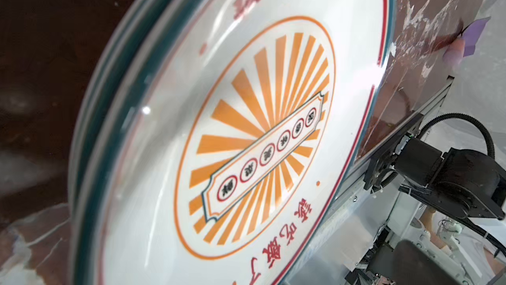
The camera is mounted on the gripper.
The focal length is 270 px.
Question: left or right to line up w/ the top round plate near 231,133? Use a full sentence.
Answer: In this image, the top round plate near 231,133 sits on the gripper's left.

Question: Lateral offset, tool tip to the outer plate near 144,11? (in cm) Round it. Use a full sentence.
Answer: Seen from the wrist camera, the outer plate near 144,11 is offset from the fingertips by 3 centimetres left.

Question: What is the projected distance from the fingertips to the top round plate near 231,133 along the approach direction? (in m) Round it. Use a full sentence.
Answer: Moving straight along its axis, the tool tip reaches the level of the top round plate near 231,133 after 0.03 metres.

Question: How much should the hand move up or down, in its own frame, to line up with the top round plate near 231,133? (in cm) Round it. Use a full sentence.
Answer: The up/down move of the end effector in its own frame that lines it up with the top round plate near 231,133 is 3 centimetres up.

